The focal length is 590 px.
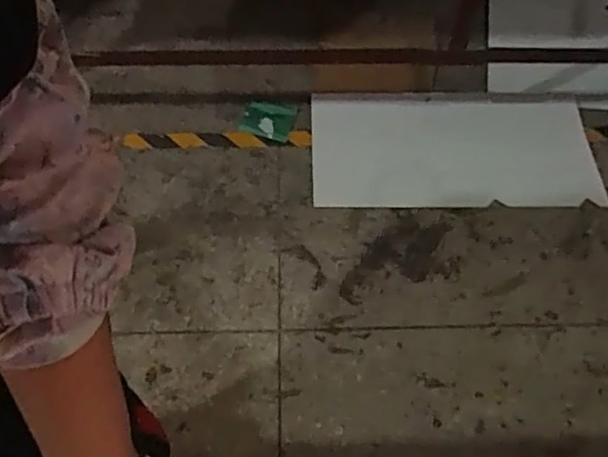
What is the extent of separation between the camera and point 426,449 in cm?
109.5

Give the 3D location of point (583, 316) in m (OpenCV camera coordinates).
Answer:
(0.584, 0.184, 1.242)

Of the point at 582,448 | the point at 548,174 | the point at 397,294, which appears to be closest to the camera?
the point at 582,448

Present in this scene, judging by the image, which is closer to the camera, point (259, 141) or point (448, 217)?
point (448, 217)

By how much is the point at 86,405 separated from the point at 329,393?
885mm

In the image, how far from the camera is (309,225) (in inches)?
54.25

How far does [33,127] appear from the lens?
262 millimetres

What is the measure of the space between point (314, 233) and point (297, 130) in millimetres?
318

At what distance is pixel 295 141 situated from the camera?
5.031ft

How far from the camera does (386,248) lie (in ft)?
4.403

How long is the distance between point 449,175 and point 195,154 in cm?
64.1

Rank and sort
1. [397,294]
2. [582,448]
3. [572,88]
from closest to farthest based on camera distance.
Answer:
[582,448] < [397,294] < [572,88]

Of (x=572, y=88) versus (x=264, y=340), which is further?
(x=572, y=88)

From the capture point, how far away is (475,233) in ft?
4.461

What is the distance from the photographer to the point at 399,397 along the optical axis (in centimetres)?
113.7

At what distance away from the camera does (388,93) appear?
5.193 ft

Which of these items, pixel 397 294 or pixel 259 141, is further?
pixel 259 141

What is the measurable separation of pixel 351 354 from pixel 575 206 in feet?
2.168

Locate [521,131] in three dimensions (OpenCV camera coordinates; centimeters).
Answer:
(54.8, -24.3, 150.3)

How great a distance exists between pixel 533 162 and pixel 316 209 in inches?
21.55

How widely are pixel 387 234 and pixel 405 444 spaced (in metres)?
0.471

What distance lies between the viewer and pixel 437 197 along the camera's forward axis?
141.8cm

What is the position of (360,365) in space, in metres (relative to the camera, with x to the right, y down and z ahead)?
(0.112, 0.271, 1.173)
